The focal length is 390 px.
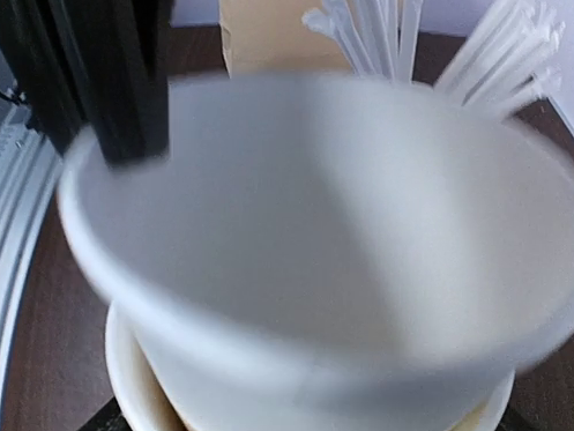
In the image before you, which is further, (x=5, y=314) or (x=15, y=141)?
(x=15, y=141)

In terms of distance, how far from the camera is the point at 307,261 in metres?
0.106

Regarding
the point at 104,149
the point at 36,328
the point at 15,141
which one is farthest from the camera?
the point at 15,141

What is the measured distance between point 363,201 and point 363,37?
17.4cm

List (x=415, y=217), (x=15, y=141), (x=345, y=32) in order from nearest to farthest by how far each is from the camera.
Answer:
(x=415, y=217), (x=345, y=32), (x=15, y=141)

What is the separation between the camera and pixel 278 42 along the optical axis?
0.429 meters

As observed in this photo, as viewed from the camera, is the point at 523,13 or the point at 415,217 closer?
the point at 415,217

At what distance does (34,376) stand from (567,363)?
1.587 feet

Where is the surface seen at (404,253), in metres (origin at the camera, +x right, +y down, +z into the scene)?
(0.030, 0.010, 0.098)

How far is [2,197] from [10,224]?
0.045 metres

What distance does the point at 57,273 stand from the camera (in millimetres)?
327

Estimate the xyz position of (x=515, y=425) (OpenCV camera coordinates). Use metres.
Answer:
(0.045, 0.043, 0.062)

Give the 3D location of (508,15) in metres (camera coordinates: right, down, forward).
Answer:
(0.171, -0.152, 0.240)

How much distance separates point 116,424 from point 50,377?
28.3 centimetres

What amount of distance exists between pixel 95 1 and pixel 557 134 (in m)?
0.614

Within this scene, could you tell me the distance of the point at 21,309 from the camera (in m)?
0.303

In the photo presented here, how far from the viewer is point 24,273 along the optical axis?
323 mm

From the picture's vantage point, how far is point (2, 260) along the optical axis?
328 mm

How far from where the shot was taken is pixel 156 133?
56mm

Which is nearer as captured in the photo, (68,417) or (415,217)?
(415,217)

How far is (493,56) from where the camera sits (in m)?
0.264

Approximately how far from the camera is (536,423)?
26.2cm

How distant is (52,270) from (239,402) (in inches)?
14.22
